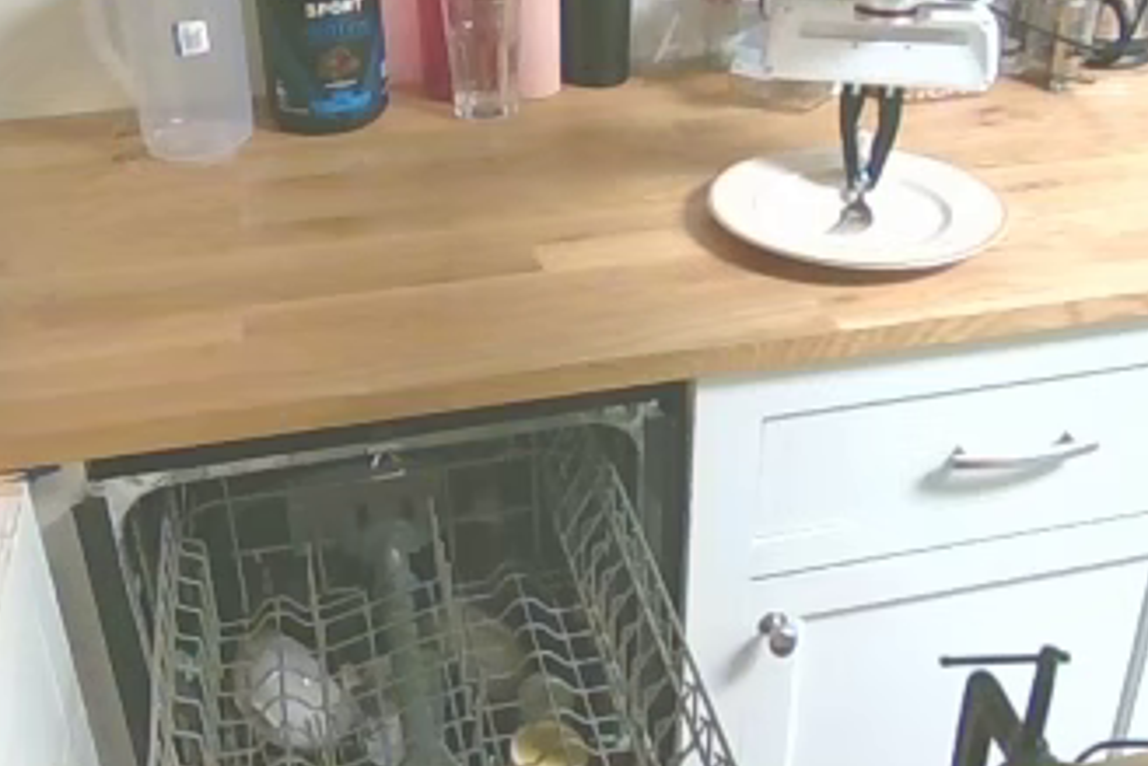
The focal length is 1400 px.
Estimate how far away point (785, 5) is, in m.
1.187
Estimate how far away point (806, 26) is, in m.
1.194
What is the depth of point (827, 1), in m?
1.180
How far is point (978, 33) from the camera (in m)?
1.168
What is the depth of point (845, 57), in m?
1.198
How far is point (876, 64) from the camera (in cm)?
119.6
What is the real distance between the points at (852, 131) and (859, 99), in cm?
3.0
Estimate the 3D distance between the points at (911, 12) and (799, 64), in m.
0.101
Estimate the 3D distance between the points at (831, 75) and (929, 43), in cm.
8.4
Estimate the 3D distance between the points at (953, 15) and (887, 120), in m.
0.110
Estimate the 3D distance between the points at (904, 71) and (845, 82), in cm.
5.1
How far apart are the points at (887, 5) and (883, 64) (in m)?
0.064
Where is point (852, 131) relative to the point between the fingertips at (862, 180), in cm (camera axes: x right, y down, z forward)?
-1.7, -4.1, -3.0
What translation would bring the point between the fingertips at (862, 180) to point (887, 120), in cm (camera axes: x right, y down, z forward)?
1.1, -4.9, -3.9
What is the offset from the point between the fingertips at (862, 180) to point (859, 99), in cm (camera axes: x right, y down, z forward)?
-1.4, -6.7, -4.4
